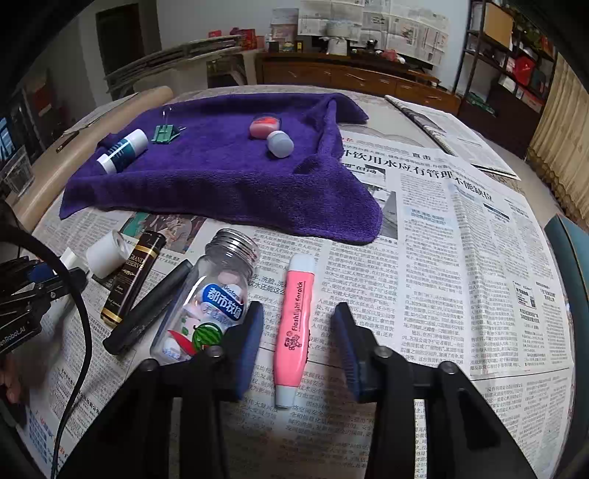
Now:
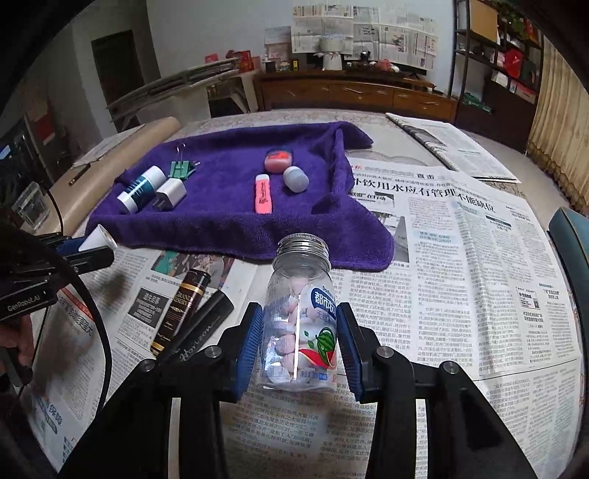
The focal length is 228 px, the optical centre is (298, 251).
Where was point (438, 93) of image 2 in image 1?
[442, 89]
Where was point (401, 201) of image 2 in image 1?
[393, 176]
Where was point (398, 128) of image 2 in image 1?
[397, 110]
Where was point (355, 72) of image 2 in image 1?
[359, 59]
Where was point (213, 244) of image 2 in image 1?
[183, 204]
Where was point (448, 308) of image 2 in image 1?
[439, 295]
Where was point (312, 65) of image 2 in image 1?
[317, 48]
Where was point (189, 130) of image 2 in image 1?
[180, 98]
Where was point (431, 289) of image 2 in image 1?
[421, 272]
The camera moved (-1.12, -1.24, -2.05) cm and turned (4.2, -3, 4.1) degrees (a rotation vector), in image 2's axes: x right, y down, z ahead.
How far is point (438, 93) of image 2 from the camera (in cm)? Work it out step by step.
Match in image 1: (442, 89)
Lens distortion: too large to triangulate
Estimated depth ≈ 140.3 cm
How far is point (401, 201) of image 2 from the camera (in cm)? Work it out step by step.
Match in image 1: (393, 176)
Lens distortion: too large to triangulate
Estimated depth ≈ 22.6 cm
